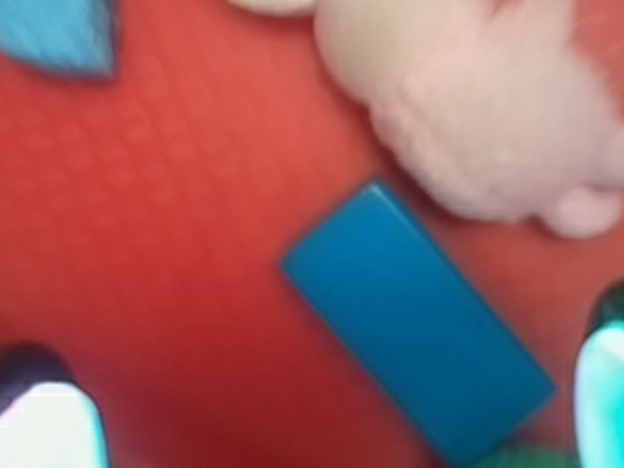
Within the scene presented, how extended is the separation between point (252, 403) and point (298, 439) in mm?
14

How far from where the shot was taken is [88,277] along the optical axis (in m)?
0.166

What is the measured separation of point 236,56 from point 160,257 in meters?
0.053

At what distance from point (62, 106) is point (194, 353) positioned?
69mm

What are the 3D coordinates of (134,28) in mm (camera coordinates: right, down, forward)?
(-44, -50, 159)

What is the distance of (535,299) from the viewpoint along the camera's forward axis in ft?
0.517

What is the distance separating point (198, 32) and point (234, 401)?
0.090 metres

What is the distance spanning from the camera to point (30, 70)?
162 millimetres

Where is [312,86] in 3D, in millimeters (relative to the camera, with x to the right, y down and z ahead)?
(0, -35, 157)

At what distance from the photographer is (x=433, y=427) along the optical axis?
150 millimetres

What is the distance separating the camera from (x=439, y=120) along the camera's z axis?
133 millimetres

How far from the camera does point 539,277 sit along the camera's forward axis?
15.7 cm

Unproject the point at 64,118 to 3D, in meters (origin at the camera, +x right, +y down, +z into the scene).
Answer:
(-0.062, -0.028, 0.163)

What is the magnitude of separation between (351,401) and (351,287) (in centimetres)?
3.1

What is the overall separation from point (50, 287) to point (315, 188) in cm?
7.1

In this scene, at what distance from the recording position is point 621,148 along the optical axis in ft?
0.458

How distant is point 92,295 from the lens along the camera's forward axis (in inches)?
6.56

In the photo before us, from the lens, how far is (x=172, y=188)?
0.535 ft
